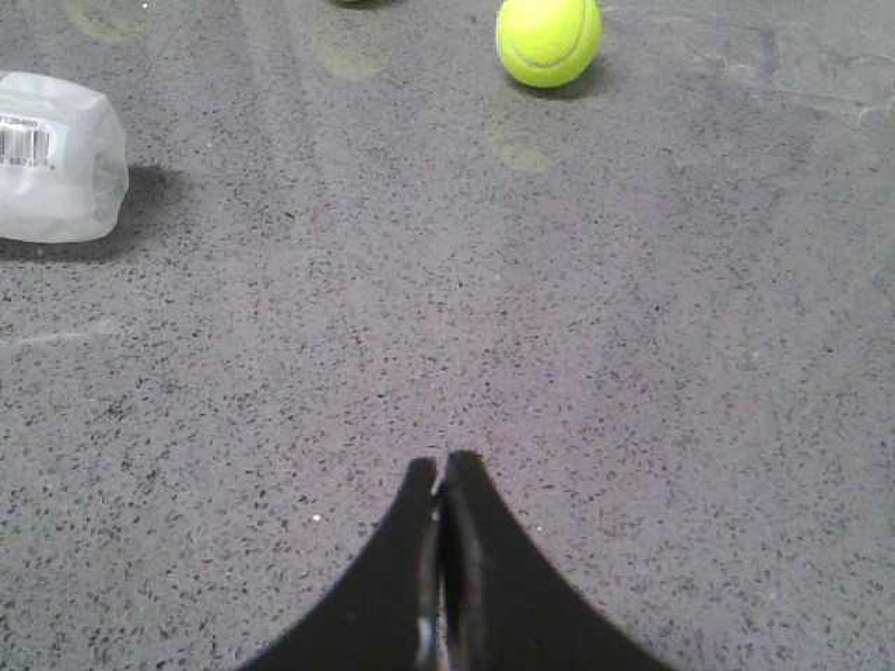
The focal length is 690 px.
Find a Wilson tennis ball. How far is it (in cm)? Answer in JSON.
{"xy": [548, 38], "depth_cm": 42.4}
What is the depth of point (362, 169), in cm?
39.0
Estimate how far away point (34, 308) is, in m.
0.307
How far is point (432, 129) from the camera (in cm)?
42.1
